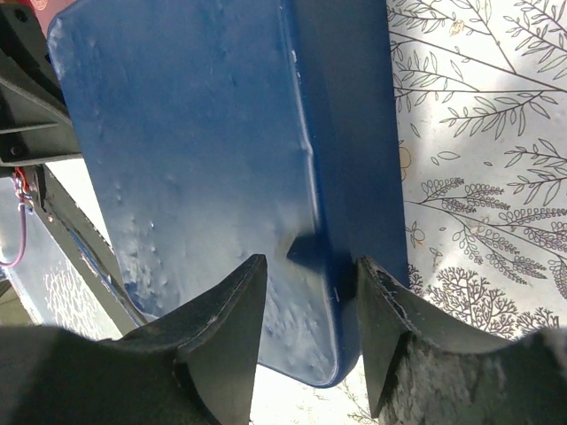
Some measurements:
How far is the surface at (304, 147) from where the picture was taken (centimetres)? 12.8
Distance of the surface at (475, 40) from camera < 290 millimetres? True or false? True
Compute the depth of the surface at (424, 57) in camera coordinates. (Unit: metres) 0.151
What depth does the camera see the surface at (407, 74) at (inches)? 6.2
